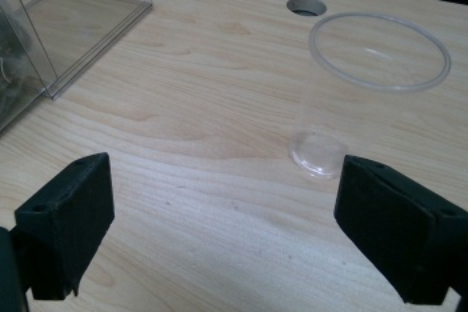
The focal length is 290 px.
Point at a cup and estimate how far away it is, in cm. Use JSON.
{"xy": [382, 60], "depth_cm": 18.4}
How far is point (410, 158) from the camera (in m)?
0.23
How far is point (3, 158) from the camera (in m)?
0.23
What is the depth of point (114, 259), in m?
0.18
